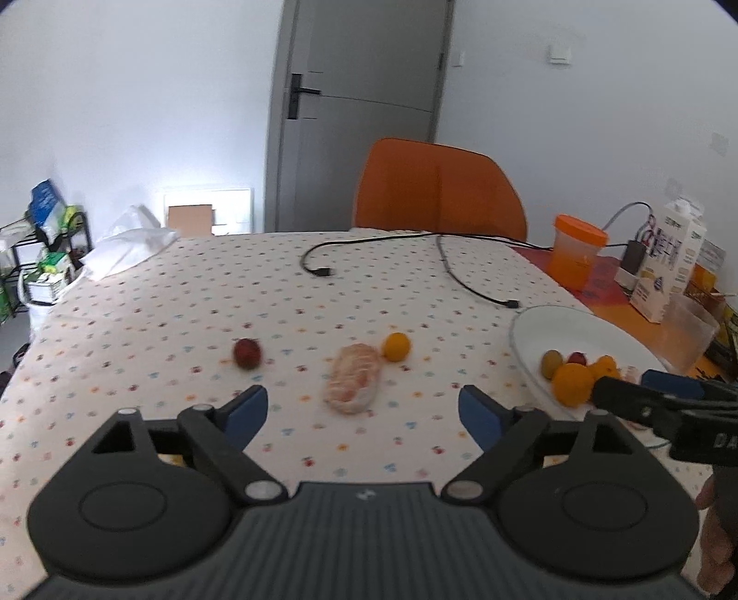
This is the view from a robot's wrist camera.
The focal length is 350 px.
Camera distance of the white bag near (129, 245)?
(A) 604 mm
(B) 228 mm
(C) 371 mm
C
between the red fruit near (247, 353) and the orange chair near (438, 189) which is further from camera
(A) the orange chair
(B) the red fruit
A
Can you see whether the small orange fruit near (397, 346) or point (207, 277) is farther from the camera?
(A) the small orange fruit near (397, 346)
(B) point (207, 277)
B
